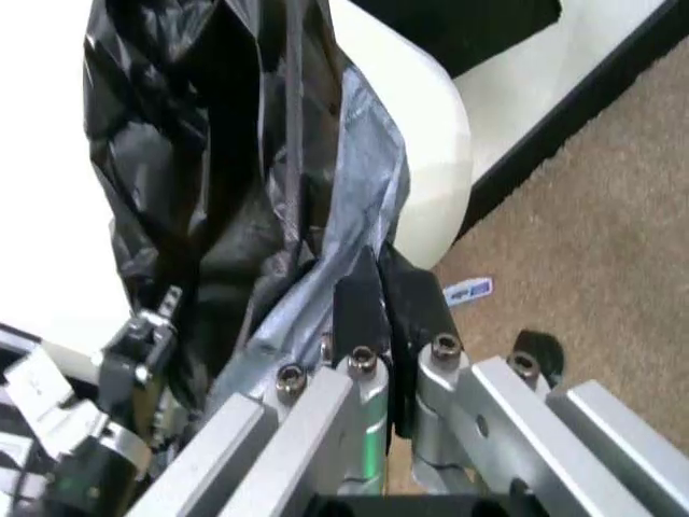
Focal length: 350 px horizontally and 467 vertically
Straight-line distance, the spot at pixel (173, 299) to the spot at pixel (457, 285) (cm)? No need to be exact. 43 centimeters
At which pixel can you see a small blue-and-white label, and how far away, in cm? (466, 290), 55 centimeters
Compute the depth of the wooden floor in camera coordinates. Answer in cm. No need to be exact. not in this picture
